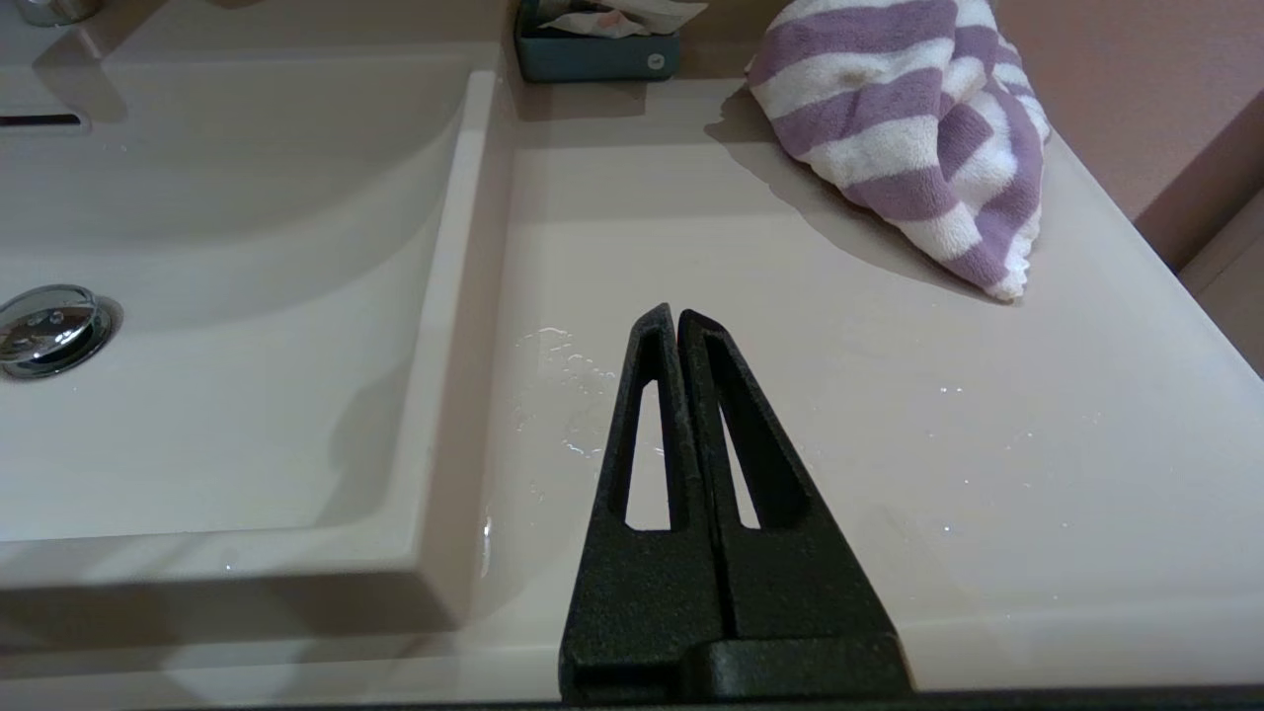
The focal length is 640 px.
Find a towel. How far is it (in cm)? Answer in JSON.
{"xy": [889, 82], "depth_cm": 32.8}
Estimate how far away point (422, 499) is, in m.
0.219
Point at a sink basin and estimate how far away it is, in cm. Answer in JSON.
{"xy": [248, 203], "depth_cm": 41.3}
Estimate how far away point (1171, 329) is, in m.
0.314
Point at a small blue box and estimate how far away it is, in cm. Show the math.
Position in the image: (559, 55)
Edges: (515, 41), (679, 41)
Apparent size = 679 - 515 = 164 px
Physical size ≈ 11.0 cm
Depth = focal length * physical size / apparent size = 640 * 11.0 / 164 = 42.9 cm
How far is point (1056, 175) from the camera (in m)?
0.390
